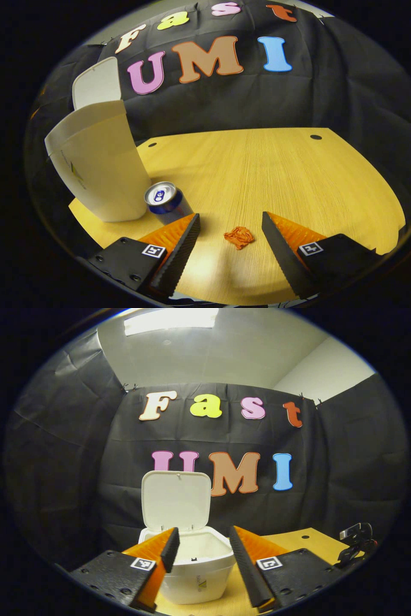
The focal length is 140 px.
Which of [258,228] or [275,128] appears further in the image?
[275,128]

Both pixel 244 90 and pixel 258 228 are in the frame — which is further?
pixel 244 90

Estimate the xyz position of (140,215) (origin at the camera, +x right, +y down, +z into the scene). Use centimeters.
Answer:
(-15.8, 15.3, 26.8)

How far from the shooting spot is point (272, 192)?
272 mm

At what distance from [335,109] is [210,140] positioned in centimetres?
81.4

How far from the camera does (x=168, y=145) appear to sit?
72.5cm

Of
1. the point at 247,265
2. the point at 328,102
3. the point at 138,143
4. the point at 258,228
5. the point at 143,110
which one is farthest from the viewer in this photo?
the point at 138,143

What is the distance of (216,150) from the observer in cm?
54.3

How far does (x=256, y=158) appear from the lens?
42.9 centimetres

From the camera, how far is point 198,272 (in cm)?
13.9

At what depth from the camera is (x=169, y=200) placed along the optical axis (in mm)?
162

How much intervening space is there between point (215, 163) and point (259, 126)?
1.538ft

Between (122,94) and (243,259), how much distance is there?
109.1 centimetres

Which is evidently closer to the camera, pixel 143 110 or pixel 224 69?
pixel 224 69

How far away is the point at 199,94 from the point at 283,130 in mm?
506

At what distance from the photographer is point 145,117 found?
2.910 ft

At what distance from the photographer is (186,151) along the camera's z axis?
0.592m

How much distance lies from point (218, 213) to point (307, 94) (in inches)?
32.52

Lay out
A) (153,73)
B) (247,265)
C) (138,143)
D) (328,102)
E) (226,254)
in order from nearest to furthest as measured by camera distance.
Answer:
(247,265)
(226,254)
(328,102)
(153,73)
(138,143)

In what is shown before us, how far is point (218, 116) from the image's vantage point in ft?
2.590

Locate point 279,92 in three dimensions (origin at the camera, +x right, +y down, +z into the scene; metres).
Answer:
(0.390, -0.398, 0.631)

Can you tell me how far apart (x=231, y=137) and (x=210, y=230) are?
513 mm

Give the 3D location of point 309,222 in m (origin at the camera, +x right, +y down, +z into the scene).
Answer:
(0.181, 0.136, 0.168)
